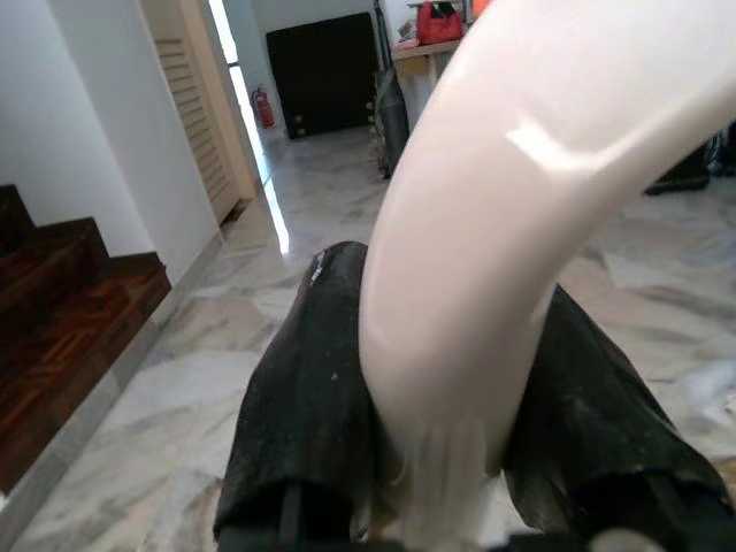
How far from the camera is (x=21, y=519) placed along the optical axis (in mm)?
990

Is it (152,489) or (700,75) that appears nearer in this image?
(700,75)

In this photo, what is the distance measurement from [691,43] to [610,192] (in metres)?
0.020

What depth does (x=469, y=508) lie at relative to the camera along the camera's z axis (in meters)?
0.073

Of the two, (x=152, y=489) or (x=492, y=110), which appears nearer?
(x=492, y=110)

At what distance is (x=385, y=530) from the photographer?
71 millimetres

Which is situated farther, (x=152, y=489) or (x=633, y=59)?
(x=152, y=489)

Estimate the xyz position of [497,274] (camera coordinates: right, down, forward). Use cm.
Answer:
(1.7, 0.1, 6.1)

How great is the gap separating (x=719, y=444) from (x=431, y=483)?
1.108 meters

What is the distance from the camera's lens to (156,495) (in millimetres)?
1014

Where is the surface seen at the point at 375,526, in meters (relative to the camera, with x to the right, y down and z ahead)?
(0.001, 0.040, 0.071)

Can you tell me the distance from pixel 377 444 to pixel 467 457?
0.013 m

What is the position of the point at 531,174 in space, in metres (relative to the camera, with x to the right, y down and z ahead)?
(0.020, -0.011, 0.058)

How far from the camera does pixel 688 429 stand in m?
0.924

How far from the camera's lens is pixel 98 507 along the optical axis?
101.1 cm

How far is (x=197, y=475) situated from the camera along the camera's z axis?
104.1cm

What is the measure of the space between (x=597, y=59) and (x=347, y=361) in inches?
1.84

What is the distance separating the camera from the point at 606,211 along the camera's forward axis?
0.069m

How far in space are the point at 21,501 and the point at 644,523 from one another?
4.288 ft

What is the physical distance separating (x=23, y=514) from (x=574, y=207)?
1321 mm

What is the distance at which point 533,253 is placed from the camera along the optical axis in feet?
0.201
